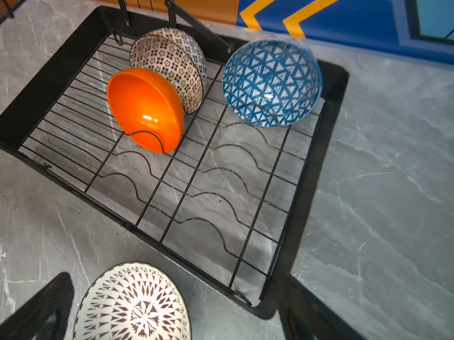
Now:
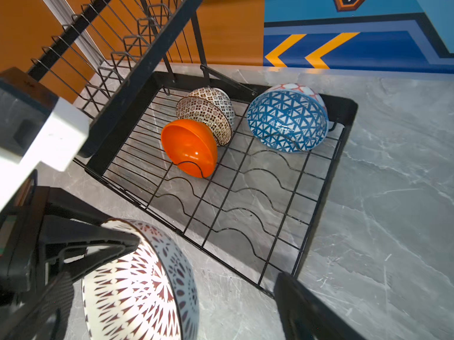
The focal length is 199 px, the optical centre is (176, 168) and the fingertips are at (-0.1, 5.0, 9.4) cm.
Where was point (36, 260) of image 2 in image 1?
out of view
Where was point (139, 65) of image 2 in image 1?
out of view
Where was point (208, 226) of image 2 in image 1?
[168, 215]
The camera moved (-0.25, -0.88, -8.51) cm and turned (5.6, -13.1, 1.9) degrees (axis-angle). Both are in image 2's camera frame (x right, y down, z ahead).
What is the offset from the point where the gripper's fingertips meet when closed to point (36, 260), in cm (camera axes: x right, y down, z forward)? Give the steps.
Match in image 1: out of view, so can't triangulate
Depth ≈ 12.5 cm
Right of the camera ≈ -8.8 cm
Down from the camera ≈ 5.4 cm
Offset = (right, down, depth) - fingertips = (-8.8, 5.4, 12.5) - (-0.1, 5.0, 9.4) = (-8.7, 0.4, 3.1) cm
Between the fingers? no
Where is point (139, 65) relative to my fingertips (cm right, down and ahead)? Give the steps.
Match in image 1: out of view, so can't triangulate
Depth ≈ 19.4 cm
Right of the camera ≈ -3.6 cm
Down from the camera ≈ -9.4 cm
Offset = (right, down, depth) - fingertips = (-3.6, -9.4, 19.4) - (-0.1, 5.0, 9.4) = (-3.5, -14.4, 10.0) cm
Between the fingers? no
